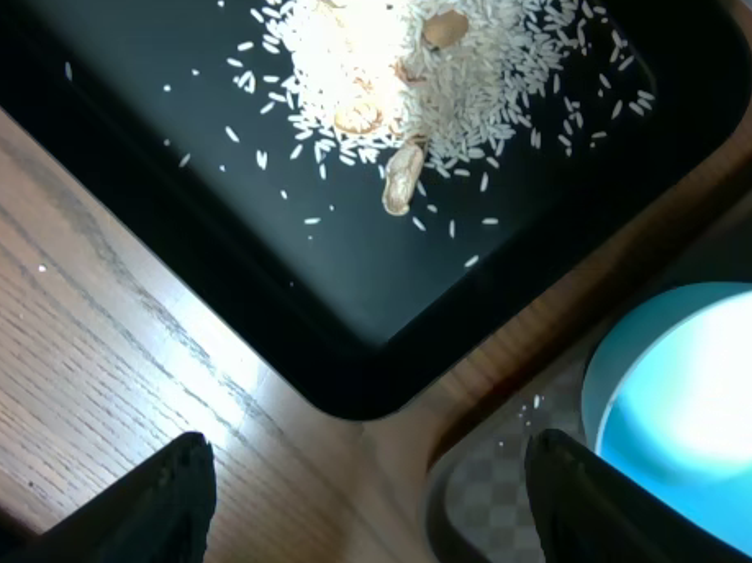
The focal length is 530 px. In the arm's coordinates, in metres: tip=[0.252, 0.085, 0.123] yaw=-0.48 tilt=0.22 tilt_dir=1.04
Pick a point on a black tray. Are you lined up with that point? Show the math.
Black tray: at (359, 308)
Where the gripper would land: (360, 279)
Error right in the picture ≈ 0.000 m
Error up in the picture ≈ -0.013 m
Picture right, in the arm's axes = (cos(yaw), sin(yaw)) = (cos(-0.48), sin(-0.48)) = (0.887, -0.462)
Picture up, in the arm's axes = (-sin(yaw), cos(yaw)) = (0.462, 0.887)
Move = error right * picture right + error up * picture up = 0.000 * (0.887, -0.462) + (-0.013) * (0.462, 0.887) = (-0.006, -0.012) m
New position = tip + move = (0.252, 0.085) + (-0.006, -0.012) = (0.246, 0.073) m
Distance to move = sqrt((-0.006)^2 + (-0.012)^2) = 0.013 m
Lined up (within 0.02 m)? 0.013 < 0.02, so yes
